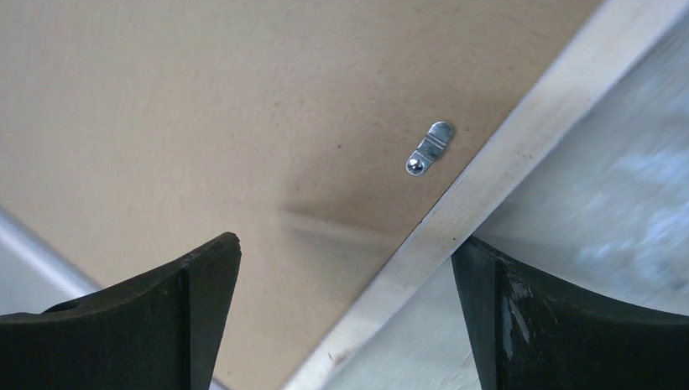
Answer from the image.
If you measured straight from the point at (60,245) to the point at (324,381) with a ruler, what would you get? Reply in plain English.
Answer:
It comes to 8.8 inches.
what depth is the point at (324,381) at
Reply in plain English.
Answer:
Approximately 8.3 inches.
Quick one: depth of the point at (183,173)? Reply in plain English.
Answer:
Roughly 7.6 inches.
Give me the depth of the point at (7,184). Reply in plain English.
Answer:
Maybe 10.5 inches.
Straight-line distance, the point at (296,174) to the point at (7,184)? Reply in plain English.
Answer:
Close to 9.7 inches.
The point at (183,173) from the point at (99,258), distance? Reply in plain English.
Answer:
Just about 5.0 inches.
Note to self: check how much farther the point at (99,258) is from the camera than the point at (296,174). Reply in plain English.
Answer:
The point at (99,258) is farther by 3.7 inches.
